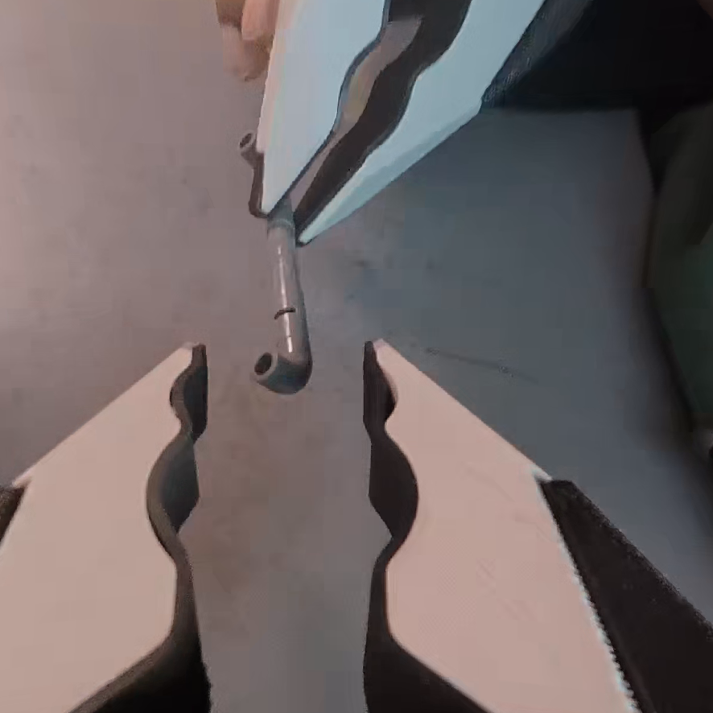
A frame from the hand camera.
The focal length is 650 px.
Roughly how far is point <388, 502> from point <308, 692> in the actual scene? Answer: The distance is about 0.077 meters.
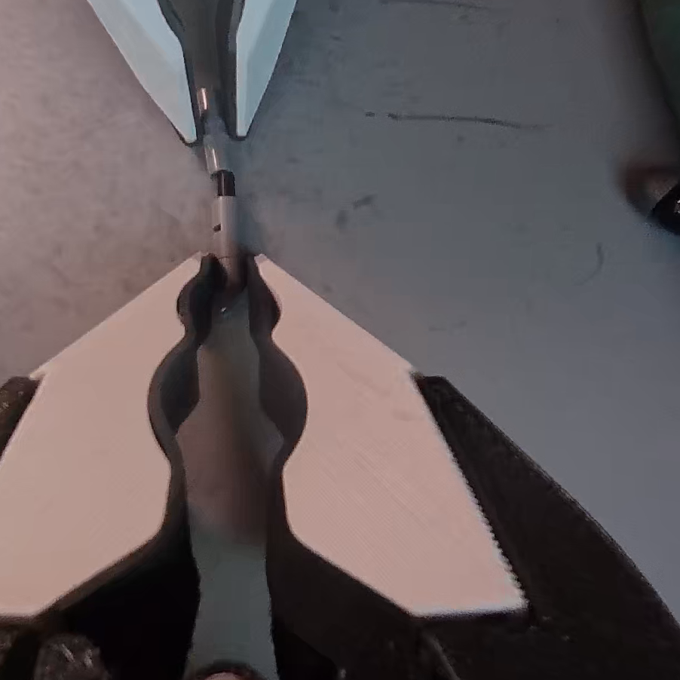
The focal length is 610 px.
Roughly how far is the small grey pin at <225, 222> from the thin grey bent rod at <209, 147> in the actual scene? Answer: The distance is about 0.023 meters.
